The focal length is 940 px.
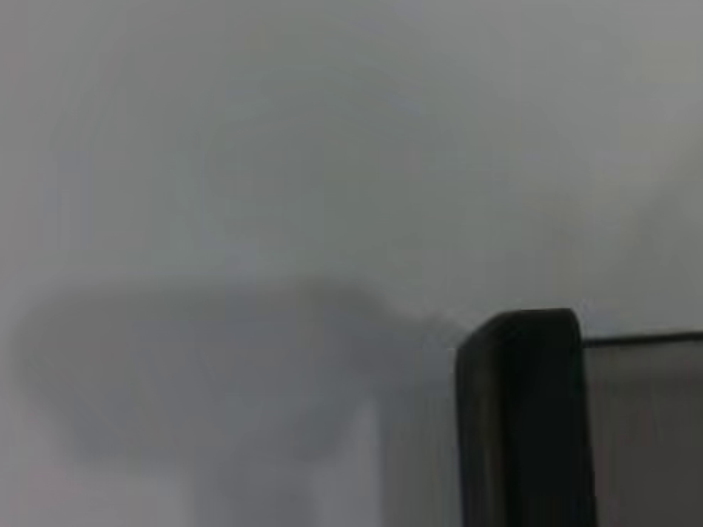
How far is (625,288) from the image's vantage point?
0.248 metres

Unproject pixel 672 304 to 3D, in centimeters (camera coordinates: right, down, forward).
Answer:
(8.2, 1.0, 24.7)

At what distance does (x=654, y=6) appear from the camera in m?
0.262

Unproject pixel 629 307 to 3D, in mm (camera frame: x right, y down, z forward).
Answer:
(72, 11, 247)

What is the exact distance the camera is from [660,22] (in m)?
0.261

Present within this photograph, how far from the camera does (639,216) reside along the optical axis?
25.2 centimetres

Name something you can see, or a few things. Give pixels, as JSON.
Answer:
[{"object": "black glasses case", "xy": [520, 447]}]

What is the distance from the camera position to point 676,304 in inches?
9.71

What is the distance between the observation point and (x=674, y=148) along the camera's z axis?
0.254 metres

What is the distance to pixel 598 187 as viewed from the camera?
254 mm

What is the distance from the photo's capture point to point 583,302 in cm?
24.8
